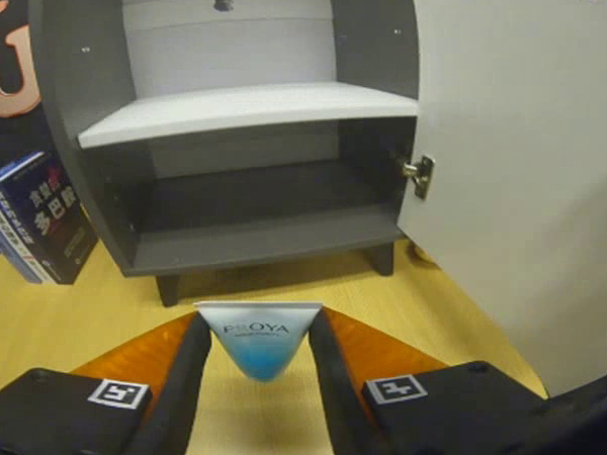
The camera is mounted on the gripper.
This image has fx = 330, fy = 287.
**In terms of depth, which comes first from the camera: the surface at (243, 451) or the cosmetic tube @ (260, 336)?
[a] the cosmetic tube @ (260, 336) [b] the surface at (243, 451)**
[a]

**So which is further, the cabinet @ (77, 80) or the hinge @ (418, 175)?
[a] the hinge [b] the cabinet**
[a]

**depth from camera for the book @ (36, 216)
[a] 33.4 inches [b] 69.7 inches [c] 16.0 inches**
[c]

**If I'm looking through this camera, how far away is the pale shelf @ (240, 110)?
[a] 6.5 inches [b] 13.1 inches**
[b]

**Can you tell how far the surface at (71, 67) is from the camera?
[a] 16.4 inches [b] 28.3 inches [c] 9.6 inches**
[c]

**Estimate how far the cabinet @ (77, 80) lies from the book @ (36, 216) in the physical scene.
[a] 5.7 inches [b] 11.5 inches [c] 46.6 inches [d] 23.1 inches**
[b]

